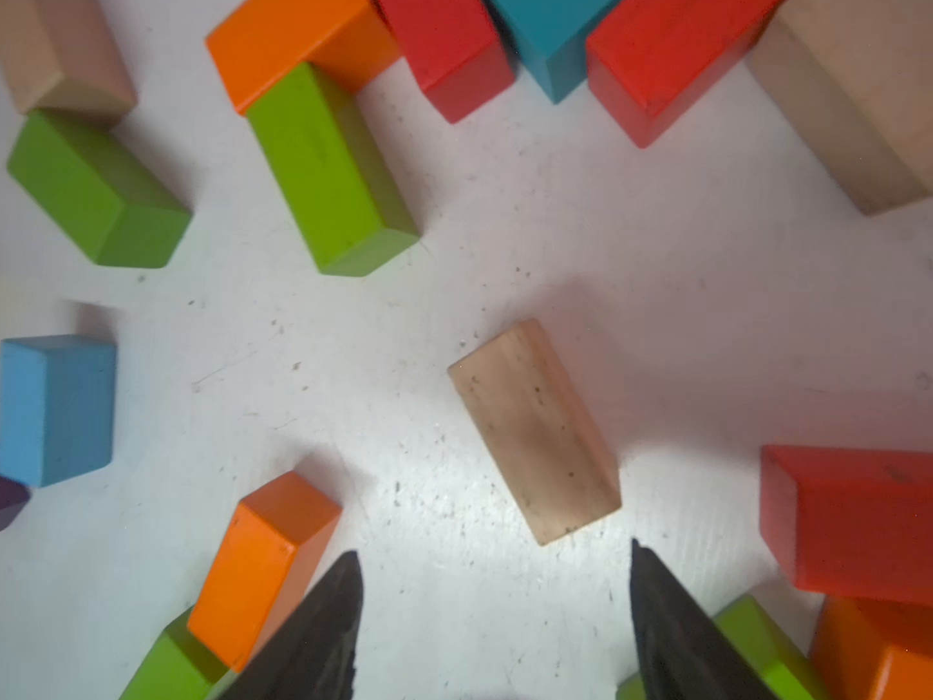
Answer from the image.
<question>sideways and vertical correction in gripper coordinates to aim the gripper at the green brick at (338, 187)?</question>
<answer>5.6 cm to the left and 6.2 cm up</answer>
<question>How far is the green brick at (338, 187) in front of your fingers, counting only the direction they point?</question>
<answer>8.6 cm</answer>
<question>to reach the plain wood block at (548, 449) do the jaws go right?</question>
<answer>yep</answer>
